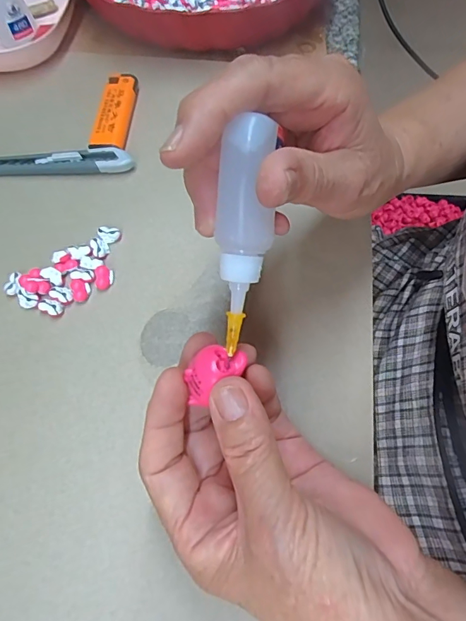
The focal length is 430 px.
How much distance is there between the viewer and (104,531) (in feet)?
0.72

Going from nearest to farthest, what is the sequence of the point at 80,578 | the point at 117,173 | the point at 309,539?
1. the point at 309,539
2. the point at 80,578
3. the point at 117,173

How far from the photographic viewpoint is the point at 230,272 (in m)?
0.17

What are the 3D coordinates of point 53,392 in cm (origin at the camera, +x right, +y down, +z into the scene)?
(-9.6, 4.4, 25.0)

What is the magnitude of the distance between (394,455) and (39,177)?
31.5 cm

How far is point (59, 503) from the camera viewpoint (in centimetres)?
22.5

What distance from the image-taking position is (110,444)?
236 millimetres

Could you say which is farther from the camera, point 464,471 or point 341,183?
point 464,471

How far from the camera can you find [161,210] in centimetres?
29.9

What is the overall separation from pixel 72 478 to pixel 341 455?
0.444ft

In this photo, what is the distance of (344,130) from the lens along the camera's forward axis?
16.7cm

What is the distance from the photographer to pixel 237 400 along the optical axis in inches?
6.64

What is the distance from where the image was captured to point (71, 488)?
0.746ft

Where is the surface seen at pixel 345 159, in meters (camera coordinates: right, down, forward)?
(0.048, -0.064, 0.172)

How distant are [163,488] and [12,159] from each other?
263 mm

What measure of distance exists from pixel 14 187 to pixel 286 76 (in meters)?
0.25

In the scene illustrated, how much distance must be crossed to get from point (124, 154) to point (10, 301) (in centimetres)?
12.5

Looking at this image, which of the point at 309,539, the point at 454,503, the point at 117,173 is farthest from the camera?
the point at 117,173

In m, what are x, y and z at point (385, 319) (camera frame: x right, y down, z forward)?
(0.125, 0.006, 0.338)

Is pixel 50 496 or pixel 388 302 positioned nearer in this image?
pixel 50 496

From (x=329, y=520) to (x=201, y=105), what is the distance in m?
0.15

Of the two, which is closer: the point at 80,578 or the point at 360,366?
the point at 80,578

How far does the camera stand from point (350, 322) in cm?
25.4
